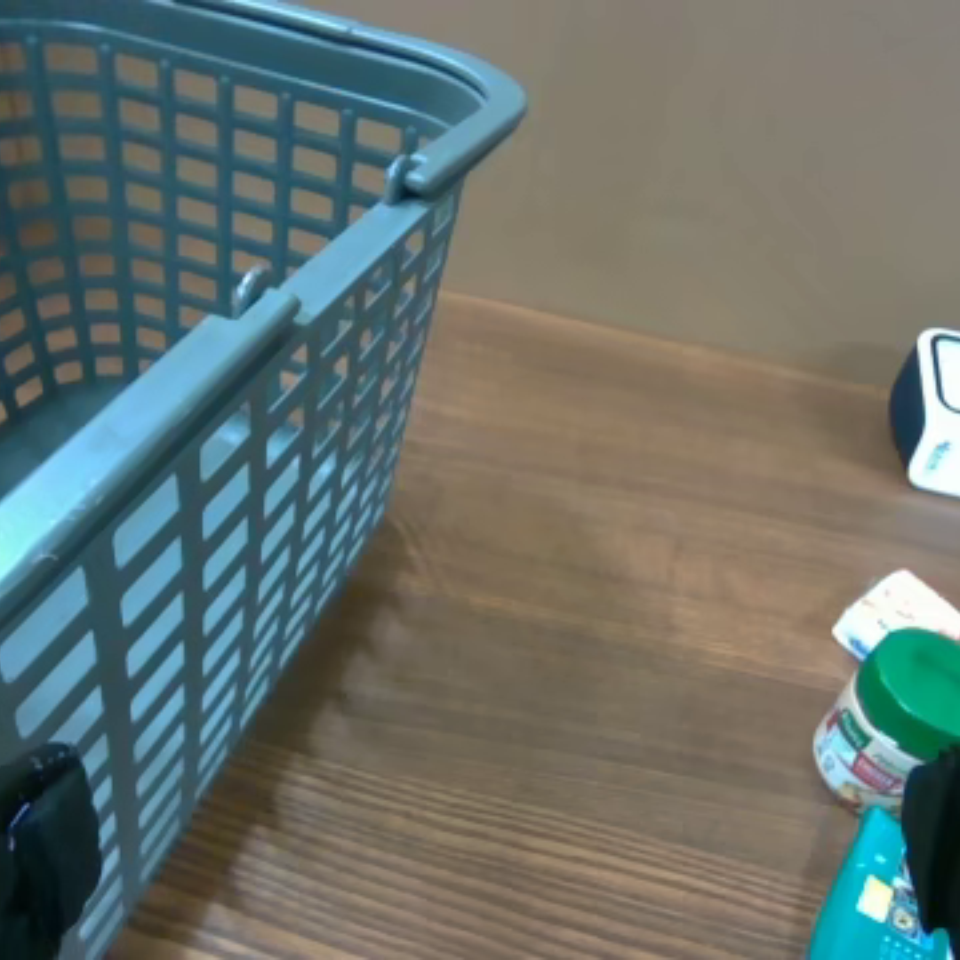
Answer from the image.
Q: Am I, at my fingertips, closer than 81 cm to the jar lid near <929, 692>? Write 1 for yes and 0 for no.
A: 1
